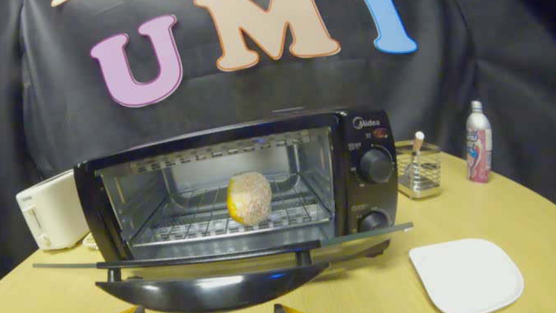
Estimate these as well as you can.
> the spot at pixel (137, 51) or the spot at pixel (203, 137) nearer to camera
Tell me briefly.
the spot at pixel (203, 137)
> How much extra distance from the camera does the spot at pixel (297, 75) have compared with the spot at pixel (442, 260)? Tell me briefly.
By about 46.4 centimeters.
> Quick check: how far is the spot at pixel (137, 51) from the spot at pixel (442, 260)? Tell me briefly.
They're about 89.7 centimeters apart.
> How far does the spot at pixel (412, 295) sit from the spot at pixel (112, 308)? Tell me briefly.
Looks like 35.3 centimeters.
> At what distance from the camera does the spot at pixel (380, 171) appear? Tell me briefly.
Close to 25.0 centimeters.
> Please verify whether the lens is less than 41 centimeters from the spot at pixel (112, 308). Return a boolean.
True
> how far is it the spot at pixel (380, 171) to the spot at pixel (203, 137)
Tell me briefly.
Straight line: 17.2 centimeters.
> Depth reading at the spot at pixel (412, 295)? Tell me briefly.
It's 22.8 centimeters away.
